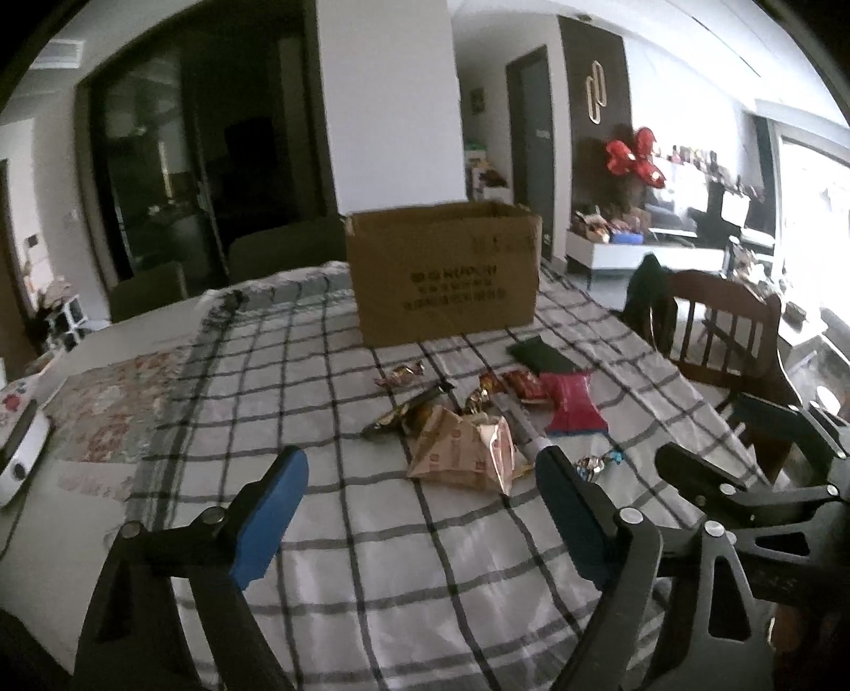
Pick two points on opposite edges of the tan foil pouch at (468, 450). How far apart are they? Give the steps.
True size ≈ 8.2 cm
Endpoints: (415, 441), (515, 459)
Apparent size = sqrt((515 - 415)^2 + (459 - 441)^2) = 102 px
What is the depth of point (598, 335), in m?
0.39
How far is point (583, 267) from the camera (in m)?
2.18
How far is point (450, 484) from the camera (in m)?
0.24
